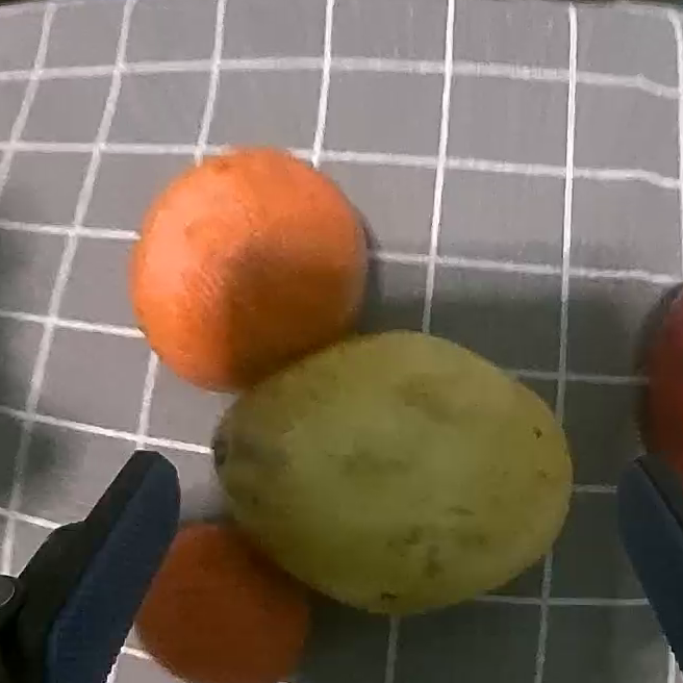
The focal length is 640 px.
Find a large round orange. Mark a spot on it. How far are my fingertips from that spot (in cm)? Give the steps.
Where the fingertips would meet: pixel (404, 473), depth ≈ 12.9 cm
Large round orange: pixel (248, 269), depth ≈ 14.2 cm
Forward = object depth − fingertip depth = 14.2 − 12.9 = 1.3 cm
Right of the fingertips ≈ -3.5 cm
Down from the fingertips ≈ -4.3 cm
Distance = √(forward² + right² + down²) = √(1.3² + (-3.5)² + (-4.3)²) = 5.7 cm
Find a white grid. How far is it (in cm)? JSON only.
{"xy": [530, 110], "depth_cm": 20.1}
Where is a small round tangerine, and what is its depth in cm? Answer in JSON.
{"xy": [217, 610], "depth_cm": 12.7}
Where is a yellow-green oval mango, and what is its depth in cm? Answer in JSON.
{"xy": [395, 472], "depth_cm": 11.8}
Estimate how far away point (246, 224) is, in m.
0.143
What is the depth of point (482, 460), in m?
0.122
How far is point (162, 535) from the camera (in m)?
0.101
